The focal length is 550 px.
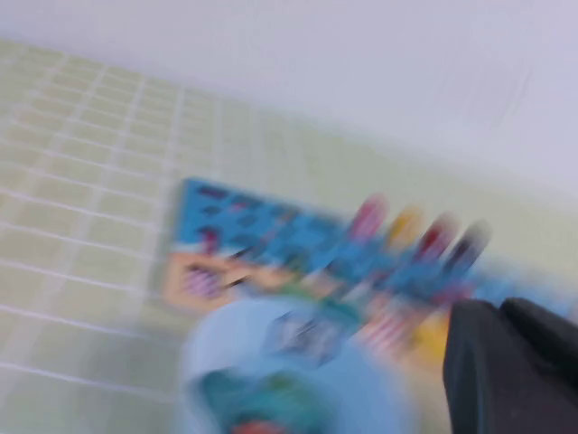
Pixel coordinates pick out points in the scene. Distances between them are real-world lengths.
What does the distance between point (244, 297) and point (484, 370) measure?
30.9cm

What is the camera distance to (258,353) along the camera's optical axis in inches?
12.45

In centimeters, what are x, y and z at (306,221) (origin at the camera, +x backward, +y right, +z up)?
(-55.1, 1.6, 0.2)

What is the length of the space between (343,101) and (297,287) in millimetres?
398

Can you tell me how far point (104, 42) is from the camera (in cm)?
68.7

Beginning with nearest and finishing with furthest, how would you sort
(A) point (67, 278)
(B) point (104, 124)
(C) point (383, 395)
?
(C) point (383, 395)
(A) point (67, 278)
(B) point (104, 124)

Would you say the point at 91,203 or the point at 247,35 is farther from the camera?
the point at 247,35

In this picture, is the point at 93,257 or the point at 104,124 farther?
the point at 104,124

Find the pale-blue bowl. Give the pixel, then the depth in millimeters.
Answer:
(217,362), 306 millimeters

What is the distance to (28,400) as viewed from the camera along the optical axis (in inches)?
9.94

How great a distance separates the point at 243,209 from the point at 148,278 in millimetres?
161

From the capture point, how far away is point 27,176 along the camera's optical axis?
406 millimetres

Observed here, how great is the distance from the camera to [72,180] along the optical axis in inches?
16.93

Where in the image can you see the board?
(271, 226)

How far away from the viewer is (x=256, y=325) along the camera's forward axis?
31.3 centimetres

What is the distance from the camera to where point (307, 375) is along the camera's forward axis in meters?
0.318

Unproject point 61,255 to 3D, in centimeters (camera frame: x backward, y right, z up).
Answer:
(-34.8, -14.3, -2.0)

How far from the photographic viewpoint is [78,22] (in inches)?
26.49

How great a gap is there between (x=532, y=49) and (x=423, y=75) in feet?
0.475
